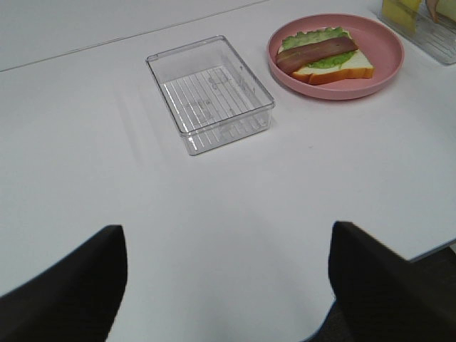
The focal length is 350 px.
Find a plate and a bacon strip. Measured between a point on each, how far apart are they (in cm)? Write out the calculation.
Plate: pixel (377, 42), depth ≈ 58.7 cm
Bacon strip: pixel (293, 58), depth ≈ 54.9 cm
Difference across the image ≈ 15.0 cm
Depth difference = 58.7 - 54.9 = 3.8 cm
Distance = sqrt(difference across the image^2 + depth difference^2) = sqrt(15.0^2 + 3.8^2) = 15.5 cm
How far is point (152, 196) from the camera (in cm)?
43.7
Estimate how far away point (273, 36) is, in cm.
60.0
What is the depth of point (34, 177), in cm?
47.0
